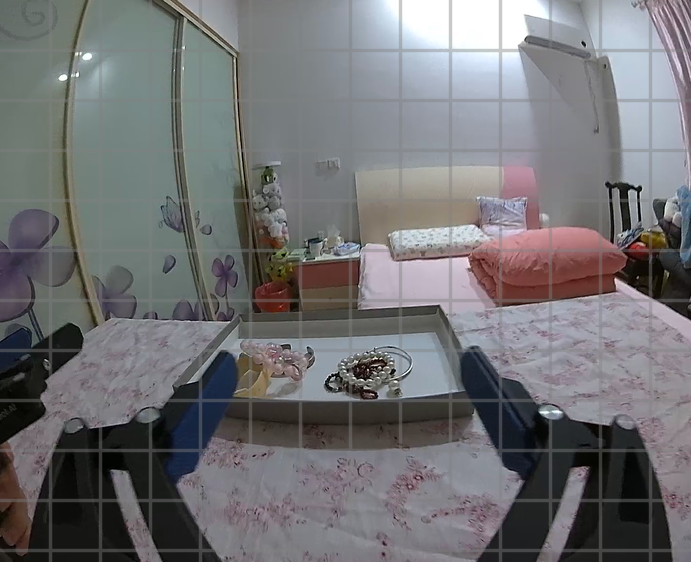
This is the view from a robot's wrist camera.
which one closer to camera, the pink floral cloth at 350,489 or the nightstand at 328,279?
That would be the pink floral cloth.

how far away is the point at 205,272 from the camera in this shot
The point at 205,272 sits about 165 cm away.

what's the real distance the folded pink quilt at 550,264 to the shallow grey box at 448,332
They're about 94 cm apart.

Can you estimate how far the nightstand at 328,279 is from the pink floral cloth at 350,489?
~189 cm

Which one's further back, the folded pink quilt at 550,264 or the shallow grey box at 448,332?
The folded pink quilt is the more distant one.

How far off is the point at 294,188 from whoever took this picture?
Roughly 225 cm from the viewpoint.

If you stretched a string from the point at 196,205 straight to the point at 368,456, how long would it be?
Just about 171 cm.

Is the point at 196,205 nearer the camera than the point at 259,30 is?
Yes

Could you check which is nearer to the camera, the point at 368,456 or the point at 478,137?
The point at 368,456.

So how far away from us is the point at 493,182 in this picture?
It's roughly 202 cm from the lens.

